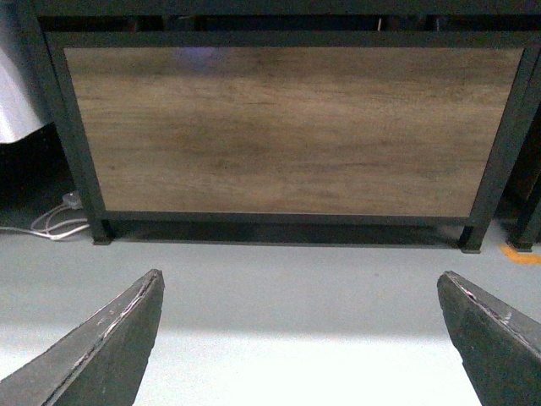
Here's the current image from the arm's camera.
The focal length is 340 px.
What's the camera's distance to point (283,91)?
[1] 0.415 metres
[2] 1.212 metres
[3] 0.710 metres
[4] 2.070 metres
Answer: [3]
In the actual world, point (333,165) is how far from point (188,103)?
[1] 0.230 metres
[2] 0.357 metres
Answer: [2]
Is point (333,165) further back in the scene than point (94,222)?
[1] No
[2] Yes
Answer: [1]
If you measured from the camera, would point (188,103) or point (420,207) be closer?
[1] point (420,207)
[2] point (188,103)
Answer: [2]
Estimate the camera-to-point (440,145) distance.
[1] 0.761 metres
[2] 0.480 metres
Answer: [1]
